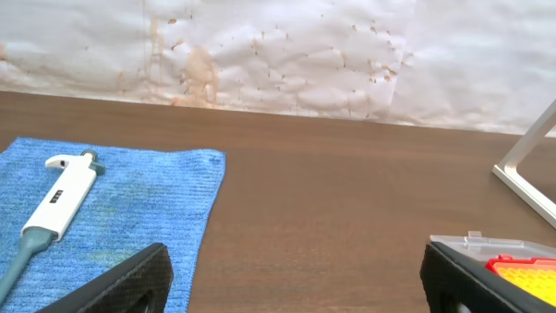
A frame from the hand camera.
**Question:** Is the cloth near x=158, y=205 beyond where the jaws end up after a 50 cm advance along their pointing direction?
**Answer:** No

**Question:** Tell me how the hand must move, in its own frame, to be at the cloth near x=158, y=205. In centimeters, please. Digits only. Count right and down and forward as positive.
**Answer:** [-16.7, 14.0, 20.3]

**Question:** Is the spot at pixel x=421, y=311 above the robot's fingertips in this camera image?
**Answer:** No

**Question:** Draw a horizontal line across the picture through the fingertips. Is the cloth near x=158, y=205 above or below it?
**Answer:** Above

